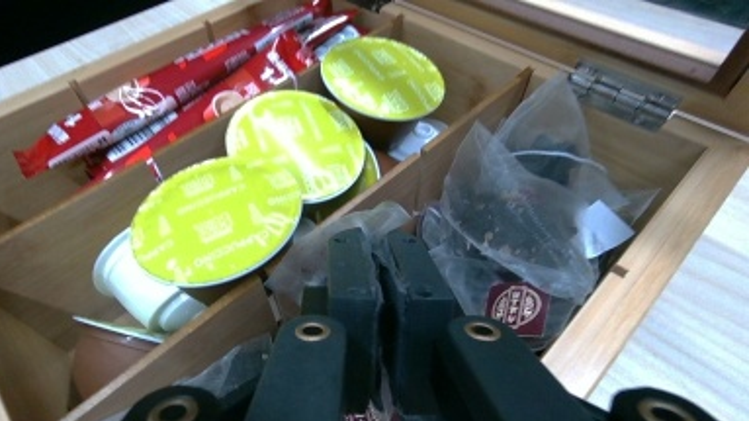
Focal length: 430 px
Input: What is the camera-frame offset (left/right, up/down, forward/back) of the lid at pixel (218, 218) relative to the box at pixel (16, 233)? (Unit: centimetres)
Output: Right 7 centimetres / up 0 centimetres / back 1 centimetre.
Input: Hey, quick question: would the lid be too wide for the gripper if the fingers open to 3 centimetres? True or false?
Output: True.
